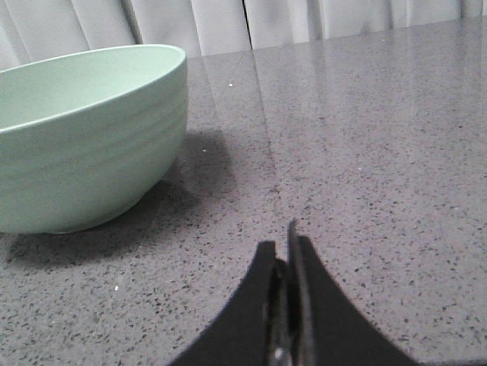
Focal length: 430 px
### The green bowl at pixel <94, 120>, relative to the gripper: left side or right side? Answer in a sentence.
Aligning the TCP with the green bowl at pixel <94, 120> requires a shift to the left.

### How far forward of the tool tip is the green bowl at pixel <94, 120>, along the tool axis? Answer in a sentence.
Ignoring sideways offset, the green bowl at pixel <94, 120> is ahead of the fingertips along the tool axis by 124 millimetres.

